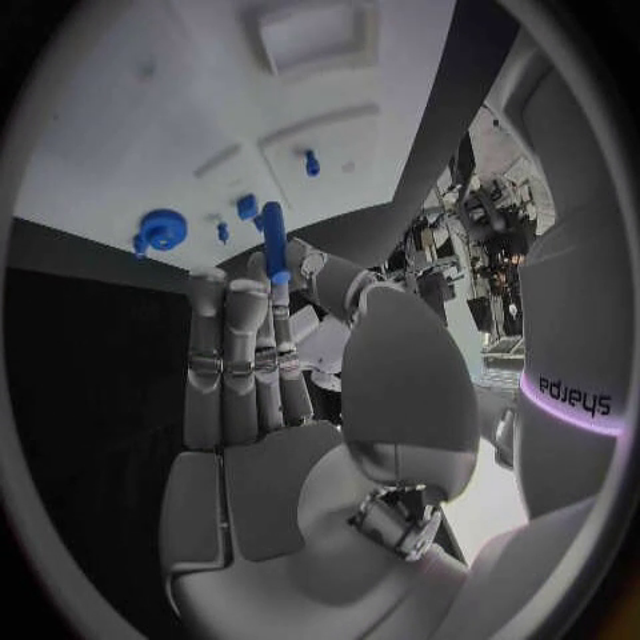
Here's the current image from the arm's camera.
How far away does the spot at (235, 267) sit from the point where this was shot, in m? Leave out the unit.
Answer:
0.365
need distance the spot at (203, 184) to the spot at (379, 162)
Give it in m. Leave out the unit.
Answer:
0.198
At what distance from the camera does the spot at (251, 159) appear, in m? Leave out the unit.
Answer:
0.137
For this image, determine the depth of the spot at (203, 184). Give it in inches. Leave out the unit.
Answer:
5.6
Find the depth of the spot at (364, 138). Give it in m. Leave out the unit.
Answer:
0.138
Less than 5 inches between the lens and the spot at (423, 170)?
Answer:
no
